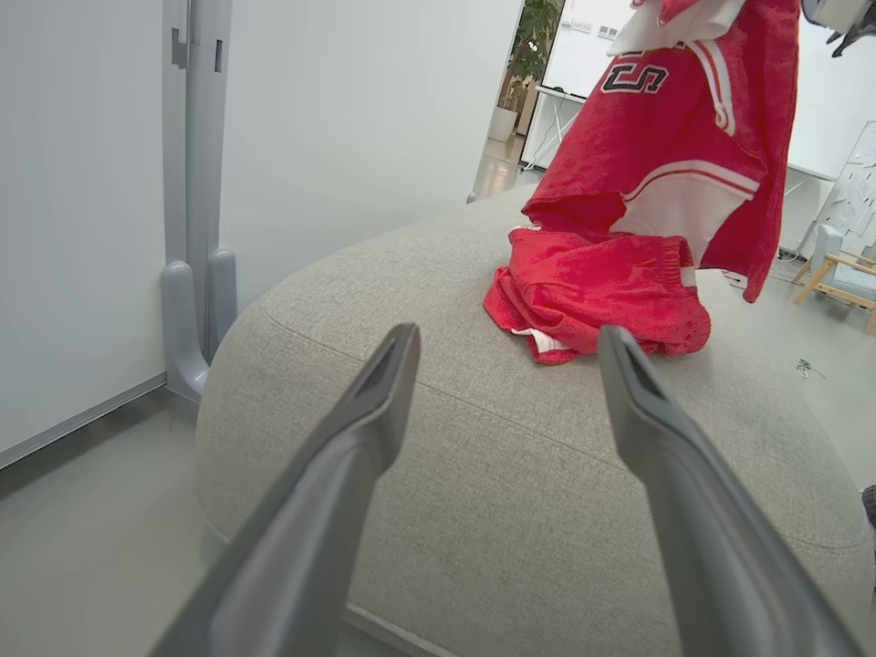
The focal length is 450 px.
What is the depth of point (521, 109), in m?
4.137
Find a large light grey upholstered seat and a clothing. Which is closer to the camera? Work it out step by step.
Large light grey upholstered seat: at (509, 564), depth ≈ 29.7 cm
Clothing: at (667, 170), depth ≈ 38.1 cm
Compare the depths: 29.7 < 38.1
Closer to the camera: large light grey upholstered seat
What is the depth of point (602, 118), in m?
0.390
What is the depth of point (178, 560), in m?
0.450
